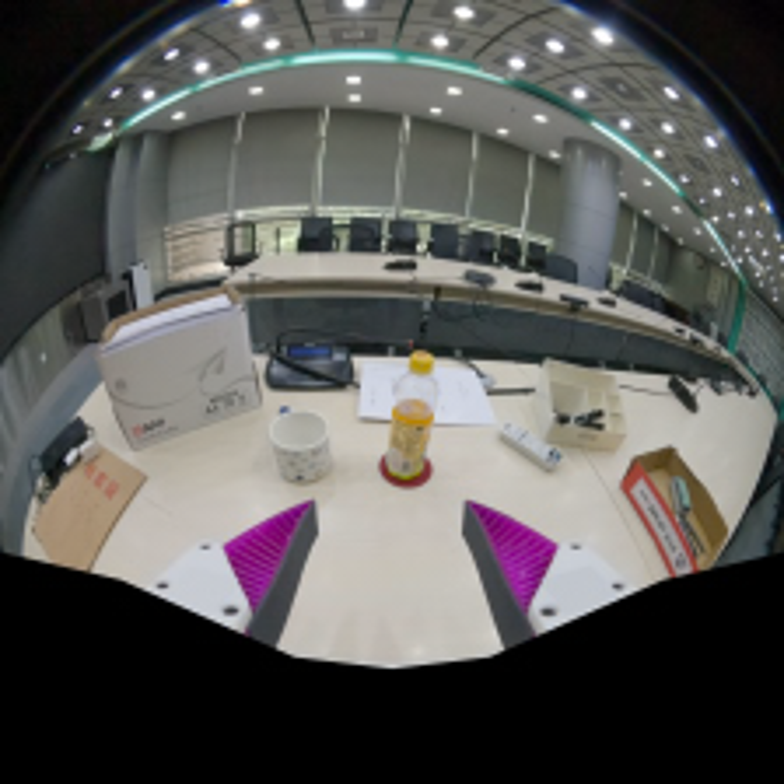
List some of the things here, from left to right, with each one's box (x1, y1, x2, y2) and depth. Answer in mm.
- white cardboard box: [98, 287, 262, 448], 443 mm
- black office chair: [224, 220, 259, 270], 4008 mm
- white patterned mug: [270, 413, 332, 483], 507 mm
- black office chair: [298, 217, 340, 252], 4030 mm
- black office chair: [350, 217, 382, 252], 4106 mm
- white paper sheet: [357, 364, 497, 427], 708 mm
- orange juice bottle: [385, 350, 438, 480], 394 mm
- black office chair: [388, 220, 420, 256], 4538 mm
- black office chair: [427, 224, 458, 259], 4326 mm
- black office chair: [466, 231, 497, 266], 4799 mm
- black office chair: [497, 234, 522, 270], 5039 mm
- white remote control: [500, 424, 564, 472], 533 mm
- black office chair: [525, 242, 546, 273], 5146 mm
- beige storage box: [532, 360, 626, 452], 615 mm
- black office chair: [542, 256, 578, 284], 3013 mm

